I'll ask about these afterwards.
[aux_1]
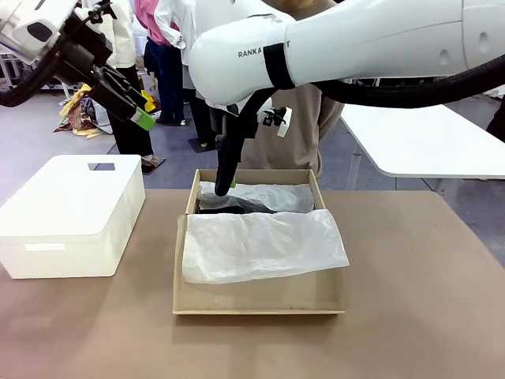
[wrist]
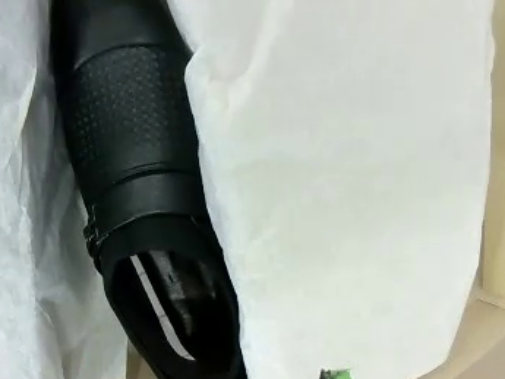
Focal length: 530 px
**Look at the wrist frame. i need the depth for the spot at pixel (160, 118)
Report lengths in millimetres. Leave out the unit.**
199

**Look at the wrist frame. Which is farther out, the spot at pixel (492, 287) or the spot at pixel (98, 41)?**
spot at pixel (492, 287)

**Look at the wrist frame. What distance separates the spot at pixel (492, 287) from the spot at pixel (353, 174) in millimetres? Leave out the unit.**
177

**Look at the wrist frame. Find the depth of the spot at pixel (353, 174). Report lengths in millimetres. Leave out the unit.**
204

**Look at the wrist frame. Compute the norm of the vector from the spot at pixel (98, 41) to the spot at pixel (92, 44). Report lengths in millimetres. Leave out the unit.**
3

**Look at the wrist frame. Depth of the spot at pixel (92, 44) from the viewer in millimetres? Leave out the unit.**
197

